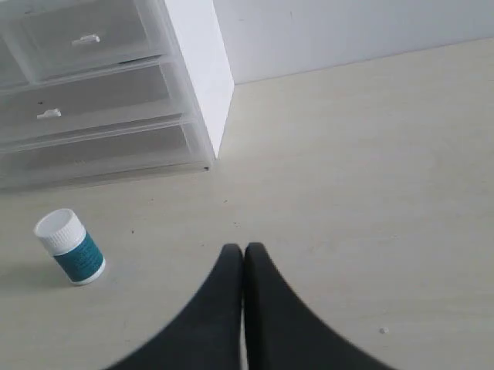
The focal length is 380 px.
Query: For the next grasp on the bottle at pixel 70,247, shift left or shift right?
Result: Confirmed: left.
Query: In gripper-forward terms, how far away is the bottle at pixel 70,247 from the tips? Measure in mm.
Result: Close to 200 millimeters.
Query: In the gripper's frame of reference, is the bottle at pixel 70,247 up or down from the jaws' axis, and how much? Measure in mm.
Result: Go 115 millimeters down.
